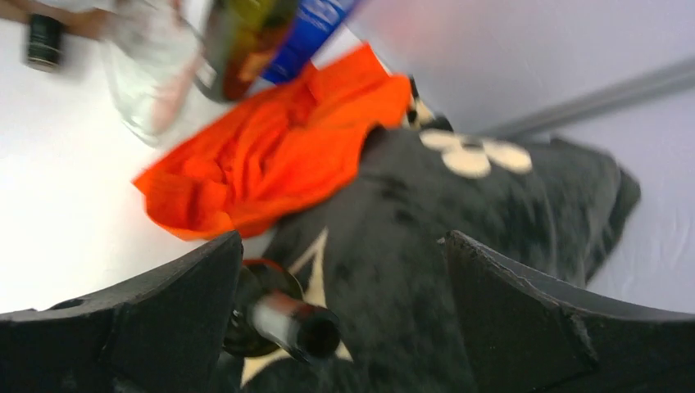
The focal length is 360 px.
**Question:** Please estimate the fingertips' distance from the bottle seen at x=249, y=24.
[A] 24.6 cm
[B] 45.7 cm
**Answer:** [A]

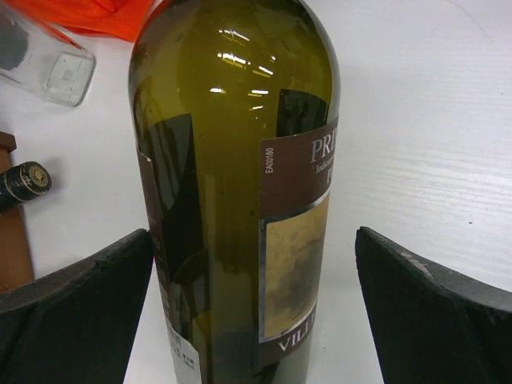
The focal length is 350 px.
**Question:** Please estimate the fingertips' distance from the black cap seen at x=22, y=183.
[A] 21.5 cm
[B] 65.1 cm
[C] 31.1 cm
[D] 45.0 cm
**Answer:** [A]

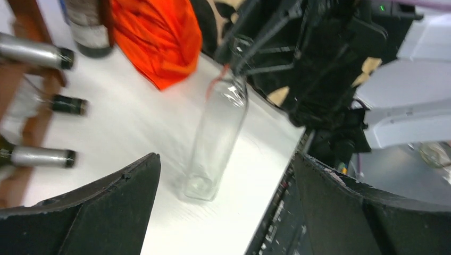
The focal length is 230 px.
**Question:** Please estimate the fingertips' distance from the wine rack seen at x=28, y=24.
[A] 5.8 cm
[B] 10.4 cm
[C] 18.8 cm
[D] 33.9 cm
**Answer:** [D]

